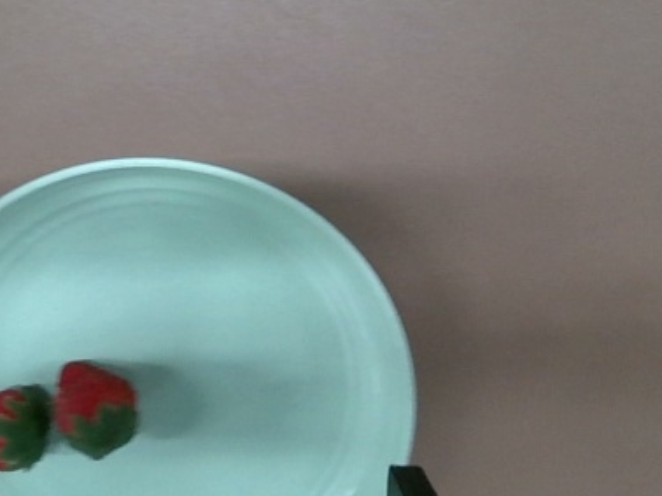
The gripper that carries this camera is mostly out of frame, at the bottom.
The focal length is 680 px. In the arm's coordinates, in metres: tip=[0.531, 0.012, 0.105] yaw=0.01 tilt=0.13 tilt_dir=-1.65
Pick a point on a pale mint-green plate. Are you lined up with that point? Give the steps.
Pale mint-green plate: pixel (177, 272)
Where the gripper would land: (208, 321)
Error right in the image ≈ -0.011 m
Error up in the image ≈ 0.020 m
Image right, in the arm's axes = (cos(yaw), sin(yaw)) = (cos(0.01), sin(0.01)) = (1.000, 0.010)
Image up, in the arm's axes = (-sin(yaw), cos(yaw)) = (-0.010, 1.000)
Move = error right × image right + error up × image up = -0.011 × (1.000, 0.010) + 0.020 × (-0.010, 1.000) = (-0.011, 0.020) m
Goal = tip + move = (0.531, 0.012) + (-0.011, 0.020) = (0.520, 0.032) m
Length of the move = √((-0.011)² + 0.020²) = 0.023 m
Lined up (within 0.02 m)? 0.023 ≥ 0.02, so no
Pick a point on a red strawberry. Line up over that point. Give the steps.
Red strawberry: pixel (9, 426)
Where the gripper would land: (208, 321)
Error right in the image ≈ -0.073 m
Error up in the image ≈ -0.029 m
Image right, in the arm's axes = (cos(yaw), sin(yaw)) = (cos(0.01), sin(0.01)) = (1.000, 0.010)
Image up, in the arm's axes = (-sin(yaw), cos(yaw)) = (-0.010, 1.000)
Move = error right × image right + error up × image up = -0.073 × (1.000, 0.010) + (-0.029) × (-0.010, 1.000) = (-0.073, -0.030) m
Goal = tip + move = (0.531, 0.012) + (-0.073, -0.030) = (0.458, -0.018) m
Length of the move = √((-0.073)² + (-0.030)²) = 0.079 m
Already lined up (within 0.02 m)? 0.079 ≥ 0.02, so no
